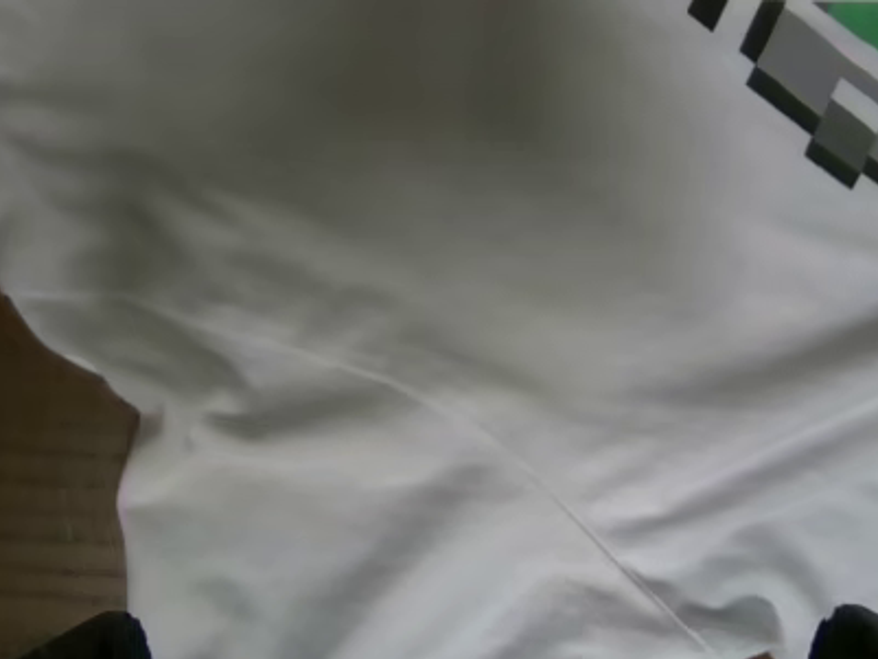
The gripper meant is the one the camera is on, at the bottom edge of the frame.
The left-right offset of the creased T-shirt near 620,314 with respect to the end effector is 38 millimetres right.
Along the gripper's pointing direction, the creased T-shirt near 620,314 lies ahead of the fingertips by 114 millimetres.
